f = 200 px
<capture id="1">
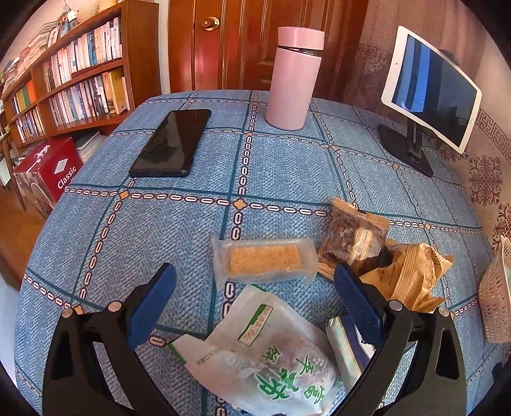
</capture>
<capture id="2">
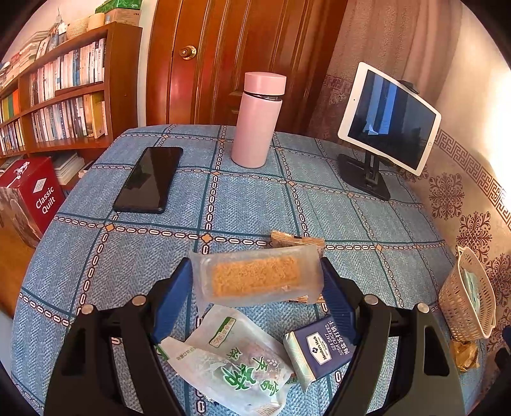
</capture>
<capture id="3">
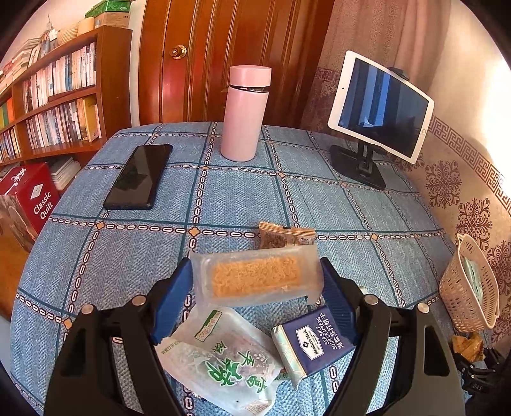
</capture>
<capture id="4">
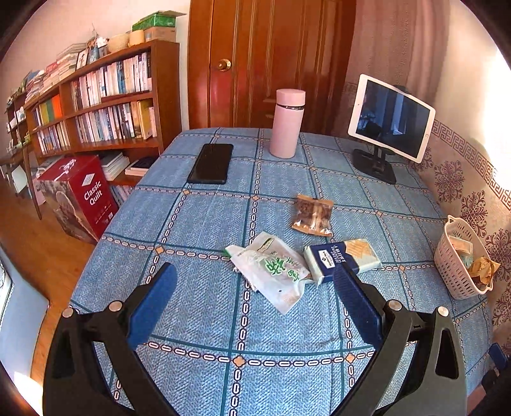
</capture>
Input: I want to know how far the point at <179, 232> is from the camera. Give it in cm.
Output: About 27.5cm.
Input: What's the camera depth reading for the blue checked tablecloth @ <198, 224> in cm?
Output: Its depth is about 29.0cm.
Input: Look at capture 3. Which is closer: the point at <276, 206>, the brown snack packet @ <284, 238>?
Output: It's the brown snack packet @ <284, 238>.
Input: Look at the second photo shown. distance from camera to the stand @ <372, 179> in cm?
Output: 37.6cm.
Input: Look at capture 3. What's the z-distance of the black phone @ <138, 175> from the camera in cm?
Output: About 25.6cm.
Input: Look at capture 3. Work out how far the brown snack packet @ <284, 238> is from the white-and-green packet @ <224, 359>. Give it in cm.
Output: I get 13.2cm.
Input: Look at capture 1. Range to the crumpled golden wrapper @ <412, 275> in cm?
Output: That's 9.2cm.
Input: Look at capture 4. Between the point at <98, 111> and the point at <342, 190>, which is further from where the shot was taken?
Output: That's the point at <98, 111>.
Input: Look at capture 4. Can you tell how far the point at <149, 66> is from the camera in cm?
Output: 65.1cm from the camera.
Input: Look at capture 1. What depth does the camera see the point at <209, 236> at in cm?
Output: The camera is 15.9cm from the point at <209, 236>.
